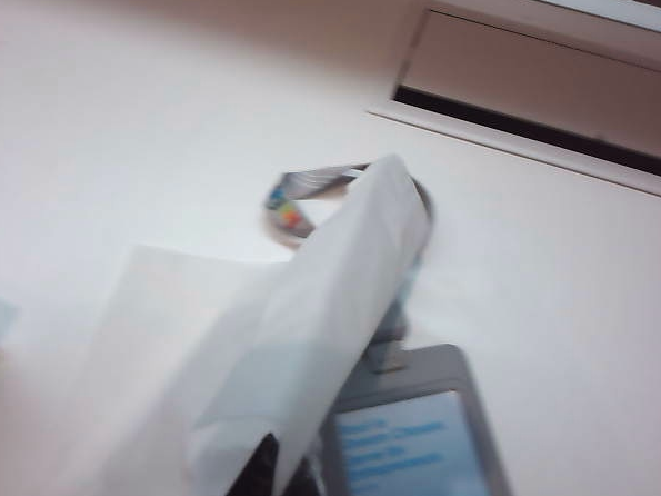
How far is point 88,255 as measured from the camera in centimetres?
23.2

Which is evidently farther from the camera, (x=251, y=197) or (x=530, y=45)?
(x=530, y=45)

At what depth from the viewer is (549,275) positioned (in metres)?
0.246

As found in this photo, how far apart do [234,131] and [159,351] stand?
131 mm

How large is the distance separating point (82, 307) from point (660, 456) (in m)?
0.246

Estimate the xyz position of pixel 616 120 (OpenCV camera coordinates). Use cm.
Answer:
(17.6, -7.8, 31.2)

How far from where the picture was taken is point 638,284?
9.77 inches

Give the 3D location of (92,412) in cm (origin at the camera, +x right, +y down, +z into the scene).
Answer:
(-9.1, 6.3, 19.5)

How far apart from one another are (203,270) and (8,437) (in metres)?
0.096

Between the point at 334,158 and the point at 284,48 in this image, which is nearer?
the point at 334,158

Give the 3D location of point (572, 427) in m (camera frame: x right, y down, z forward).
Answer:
(0.099, 0.073, 0.207)

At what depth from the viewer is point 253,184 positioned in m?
0.262

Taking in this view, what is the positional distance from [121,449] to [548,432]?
0.166 metres

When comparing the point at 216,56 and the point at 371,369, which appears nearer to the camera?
the point at 371,369

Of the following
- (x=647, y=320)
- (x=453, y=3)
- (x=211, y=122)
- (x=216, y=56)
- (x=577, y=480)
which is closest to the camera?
(x=577, y=480)

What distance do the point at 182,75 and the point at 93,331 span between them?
16.5 centimetres

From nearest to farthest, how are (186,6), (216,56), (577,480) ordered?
(577,480), (216,56), (186,6)

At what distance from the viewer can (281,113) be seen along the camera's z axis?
0.292m

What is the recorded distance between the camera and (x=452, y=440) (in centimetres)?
19.7

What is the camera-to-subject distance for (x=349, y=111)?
29.7 centimetres

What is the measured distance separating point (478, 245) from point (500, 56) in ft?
0.515

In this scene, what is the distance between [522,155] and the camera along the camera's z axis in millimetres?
290

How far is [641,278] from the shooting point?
0.820 feet
